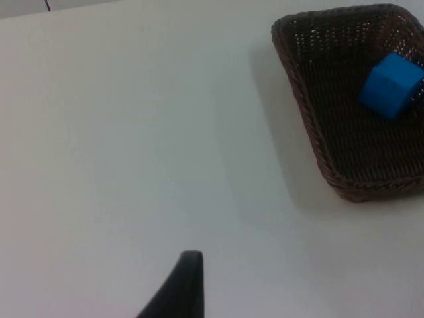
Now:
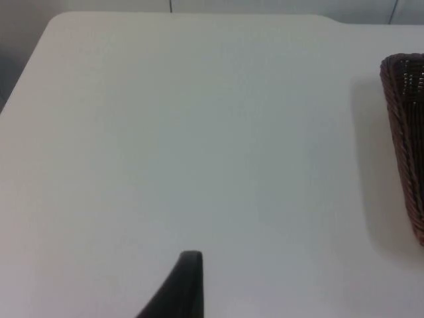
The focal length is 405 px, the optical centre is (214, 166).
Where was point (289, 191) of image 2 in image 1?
[209, 175]
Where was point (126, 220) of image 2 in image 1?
[43, 249]
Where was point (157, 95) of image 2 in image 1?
[50, 104]
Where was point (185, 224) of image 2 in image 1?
[109, 237]
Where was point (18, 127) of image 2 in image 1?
out of view
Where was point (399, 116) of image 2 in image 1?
[297, 79]
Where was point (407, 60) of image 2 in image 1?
[295, 21]
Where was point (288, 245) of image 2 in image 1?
[218, 230]
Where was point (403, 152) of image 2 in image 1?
[306, 113]
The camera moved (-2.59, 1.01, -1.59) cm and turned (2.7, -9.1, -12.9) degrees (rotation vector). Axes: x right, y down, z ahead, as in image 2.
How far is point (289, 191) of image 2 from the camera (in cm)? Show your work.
Same point in image 1: (209, 175)
Lens distortion: small
Without the rotation = (209, 175) rotated by (-2.7, 9.1, 12.9) degrees = (269, 200)
Shift in x = 269 - 289 = -20 px
Pixels from centre = 269 - 214 = 55 px
Depth = (focal length * move right - pixels from centre * move ahead) / shift = (405 * (-2.59) - 55 * (-1.59)) / (-20) = (-1048.95 - (-87.45)) / (-20) = -961.5 / (-20) = 48.1 cm
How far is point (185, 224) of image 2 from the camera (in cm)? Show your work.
Same point in image 1: (109, 237)
Lens distortion: small
Without the rotation = (109, 237) rotated by (-2.7, 9.1, 12.9) degrees = (160, 237)
Shift in x = 160 - 185 = -25 px
Pixels from centre = 160 - 214 = -54 px
Depth = (focal length * move right - pixels from centre * move ahead) / shift = (405 * (-2.59) - (-54) * (-1.59)) / (-25) = (-1048.95 - 85.86) / (-25) = -1134.81 / (-25) = 45.4 cm
